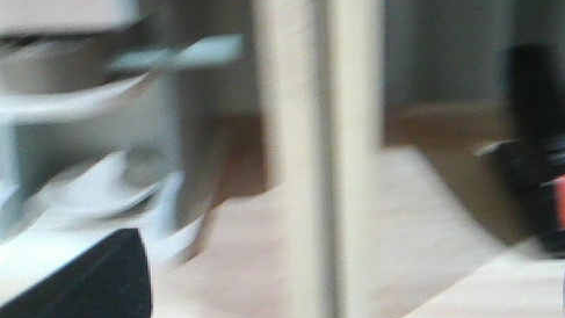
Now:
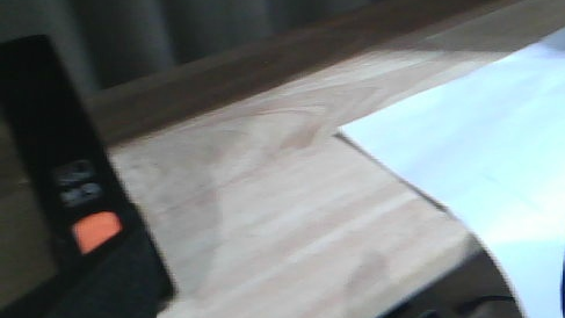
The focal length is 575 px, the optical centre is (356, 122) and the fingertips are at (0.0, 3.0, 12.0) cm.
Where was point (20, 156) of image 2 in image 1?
[517, 124]
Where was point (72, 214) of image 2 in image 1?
[562, 169]
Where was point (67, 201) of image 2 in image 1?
[558, 159]
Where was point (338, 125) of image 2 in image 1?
out of view
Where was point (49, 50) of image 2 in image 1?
[540, 59]
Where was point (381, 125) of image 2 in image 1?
out of view
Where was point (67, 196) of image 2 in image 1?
[559, 156]
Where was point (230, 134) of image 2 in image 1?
out of view
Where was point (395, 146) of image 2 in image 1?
out of view
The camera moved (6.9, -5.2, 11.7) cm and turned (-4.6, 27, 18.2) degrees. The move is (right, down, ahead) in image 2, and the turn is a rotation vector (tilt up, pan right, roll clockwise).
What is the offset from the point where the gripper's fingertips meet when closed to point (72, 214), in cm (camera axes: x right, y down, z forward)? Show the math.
In image 1: (562, 169)
Lens distortion: small
Corrected for the turn = (562, 169) rotated by (4.6, -27, -18.2) degrees = (284, 100)
Disparity in x = 284 - 72 = 212 px
Pixels from centre = 284 - 356 = -72 px
Depth = (focal length * move right - pixels from centre * move ahead) / disparity = (575 * 6.9 - (-72) * 11.7) / 212 = (3967.5 - (-842.4)) / 212 = 4809.9 / 212 = 22.7 cm
Right of the camera = (x - centre x) * depth / focal length = (72 - 356) * 22.7 / 575 = -11.2 cm
Down from the camera = (y - centre y) * depth / focal length = (214 - 122) * 22.7 / 575 = 3.6 cm
From the fingertips = (right, down, depth) - fingertips = (-11.2, 3.6, 22.7) - (0.0, 3.0, 12.0) = (-11.2, 0.6, 10.7) cm
If I closed now, would that point be between the fingertips? no
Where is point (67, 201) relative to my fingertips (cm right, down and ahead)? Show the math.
In image 1: (558, 159)
Lens distortion: small
Corrected for the turn = (558, 159) rotated by (4.6, -27, -18.2) degrees = (277, 92)
Disparity in x = 277 - 67 = 210 px
Pixels from centre = 277 - 356 = -79 px
Depth = (focal length * move right - pixels from centre * move ahead) / disparity = (575 * 6.9 - (-79) * 11.7) / 210 = (3967.5 - (-924.3)) / 210 = 4891.8 / 210 = 23.3 cm
Right of the camera ~ -11.6 cm
Down from the camera ~ 3.1 cm
From the fingertips = (right, down, depth) - fingertips = (-11.6, 3.1, 23.3) - (0.0, 3.0, 12.0) = (-11.6, 0.1, 11.3) cm
If I closed now, would that point be between the fingertips? no
